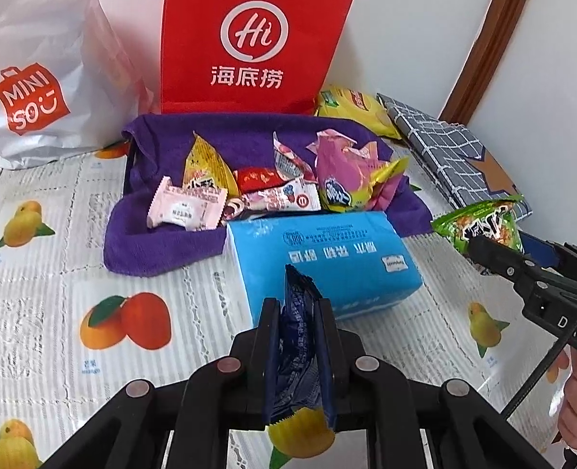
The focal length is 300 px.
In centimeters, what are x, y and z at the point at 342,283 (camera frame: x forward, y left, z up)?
(21.8, -4.0, -3.7)

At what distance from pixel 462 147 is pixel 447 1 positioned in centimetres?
33.8

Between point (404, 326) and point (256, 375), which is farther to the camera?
point (404, 326)

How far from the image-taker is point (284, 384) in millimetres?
105

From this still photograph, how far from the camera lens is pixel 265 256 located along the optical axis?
215 mm

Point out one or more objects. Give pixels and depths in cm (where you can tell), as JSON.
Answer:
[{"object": "dark blue snack packet", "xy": [298, 346], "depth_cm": 10.9}, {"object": "blue tissue pack", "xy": [325, 263], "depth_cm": 22.3}, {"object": "white Miniso bag", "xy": [25, 75]}, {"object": "fruit-print tablecloth", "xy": [35, 307]}, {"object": "red paper bag", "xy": [252, 36], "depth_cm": 30.4}, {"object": "purple cloth-lined tray", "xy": [156, 244], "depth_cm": 22.9}]

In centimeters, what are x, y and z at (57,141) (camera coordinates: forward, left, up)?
(27.7, 29.2, 11.6)

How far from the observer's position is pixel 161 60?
0.29m

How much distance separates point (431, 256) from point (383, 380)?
1.048 ft

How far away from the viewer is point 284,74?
0.36 metres

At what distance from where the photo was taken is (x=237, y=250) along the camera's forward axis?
21.4 centimetres

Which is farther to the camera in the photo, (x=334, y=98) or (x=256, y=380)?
(x=334, y=98)

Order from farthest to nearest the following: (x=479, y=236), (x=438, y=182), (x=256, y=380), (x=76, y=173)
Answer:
(x=438, y=182) > (x=76, y=173) > (x=479, y=236) > (x=256, y=380)

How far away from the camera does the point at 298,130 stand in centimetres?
42.3

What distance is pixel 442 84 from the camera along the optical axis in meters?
0.60

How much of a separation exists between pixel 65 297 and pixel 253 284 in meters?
0.18

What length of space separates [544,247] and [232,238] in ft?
0.79

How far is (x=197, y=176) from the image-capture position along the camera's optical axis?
0.28 metres
